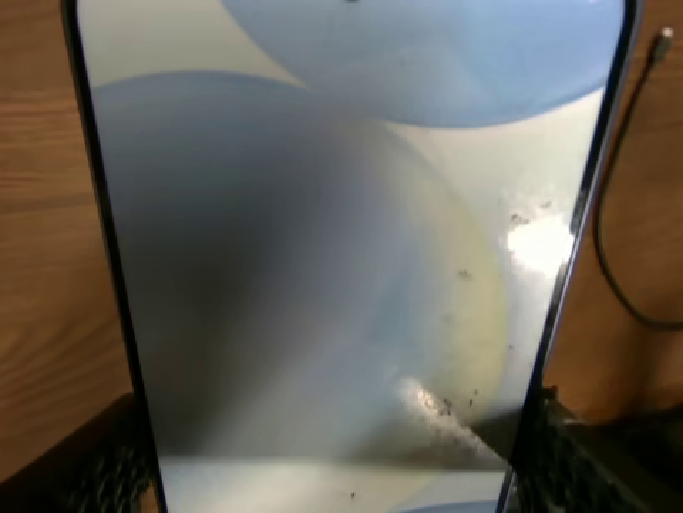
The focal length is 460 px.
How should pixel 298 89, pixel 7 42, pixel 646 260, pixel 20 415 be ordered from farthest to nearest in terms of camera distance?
pixel 646 260
pixel 20 415
pixel 7 42
pixel 298 89

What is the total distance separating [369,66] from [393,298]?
0.119ft

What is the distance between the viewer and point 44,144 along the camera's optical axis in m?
0.32

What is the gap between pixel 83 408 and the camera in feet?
1.13

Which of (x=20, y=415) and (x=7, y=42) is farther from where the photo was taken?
(x=20, y=415)

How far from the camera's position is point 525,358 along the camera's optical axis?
8.6 centimetres

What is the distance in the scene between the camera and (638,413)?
50.5 centimetres

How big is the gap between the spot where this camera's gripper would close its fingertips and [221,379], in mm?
23

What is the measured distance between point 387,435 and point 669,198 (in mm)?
508

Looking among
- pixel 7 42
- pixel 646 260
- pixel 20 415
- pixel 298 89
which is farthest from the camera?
pixel 646 260

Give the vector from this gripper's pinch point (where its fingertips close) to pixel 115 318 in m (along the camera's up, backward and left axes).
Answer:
(-0.013, -0.248, 0.166)

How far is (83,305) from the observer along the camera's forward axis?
0.34 metres

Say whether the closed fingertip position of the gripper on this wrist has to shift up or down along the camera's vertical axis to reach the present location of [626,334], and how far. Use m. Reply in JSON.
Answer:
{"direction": "down", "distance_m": 0.046}

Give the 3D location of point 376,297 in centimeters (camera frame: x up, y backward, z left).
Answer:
(-0.7, -7.8, -0.6)

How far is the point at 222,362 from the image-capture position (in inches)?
3.23

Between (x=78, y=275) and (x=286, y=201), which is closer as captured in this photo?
(x=286, y=201)

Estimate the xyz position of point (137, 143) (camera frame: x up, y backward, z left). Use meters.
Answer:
(0.016, -0.065, 0.029)

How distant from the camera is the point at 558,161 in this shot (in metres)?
0.07

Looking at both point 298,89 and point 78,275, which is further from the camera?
point 78,275

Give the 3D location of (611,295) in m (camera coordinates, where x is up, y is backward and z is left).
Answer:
(-0.039, -0.473, -0.268)

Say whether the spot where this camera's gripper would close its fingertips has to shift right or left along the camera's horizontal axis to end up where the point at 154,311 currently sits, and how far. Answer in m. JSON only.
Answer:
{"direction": "left", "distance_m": 0.026}

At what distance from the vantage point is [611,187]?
455 mm

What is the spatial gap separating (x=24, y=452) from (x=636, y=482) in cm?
41.1

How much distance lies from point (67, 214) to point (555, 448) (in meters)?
0.34

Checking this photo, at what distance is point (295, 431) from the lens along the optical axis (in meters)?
0.09

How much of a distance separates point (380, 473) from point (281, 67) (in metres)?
0.08

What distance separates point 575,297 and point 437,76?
0.46 metres
